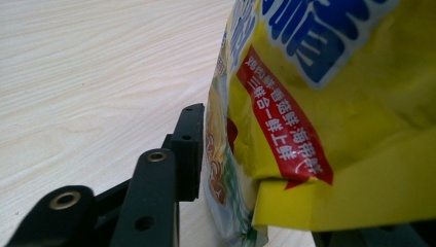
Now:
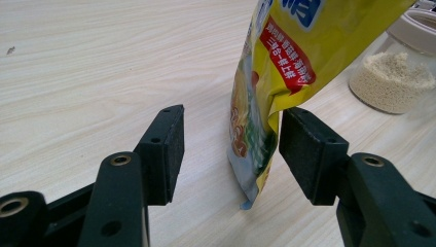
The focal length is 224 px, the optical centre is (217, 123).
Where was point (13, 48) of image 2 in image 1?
out of view
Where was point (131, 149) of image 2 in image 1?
hidden
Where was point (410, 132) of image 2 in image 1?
hidden
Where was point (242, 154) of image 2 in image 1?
[220, 201]
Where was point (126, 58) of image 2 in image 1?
[78, 69]
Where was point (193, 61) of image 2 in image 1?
[160, 67]
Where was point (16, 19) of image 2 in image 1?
out of view
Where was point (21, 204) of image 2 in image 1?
on the gripper
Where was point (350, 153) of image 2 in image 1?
hidden
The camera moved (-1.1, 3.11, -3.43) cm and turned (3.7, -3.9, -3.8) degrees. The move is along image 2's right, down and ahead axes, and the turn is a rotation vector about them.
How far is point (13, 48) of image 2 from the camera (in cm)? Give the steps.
Same point in image 1: out of view, so can't triangulate
Estimated depth ≈ 25.4 cm
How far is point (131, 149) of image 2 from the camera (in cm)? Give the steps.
Same point in image 1: hidden, so can't triangulate
Estimated depth ≈ 18.8 cm
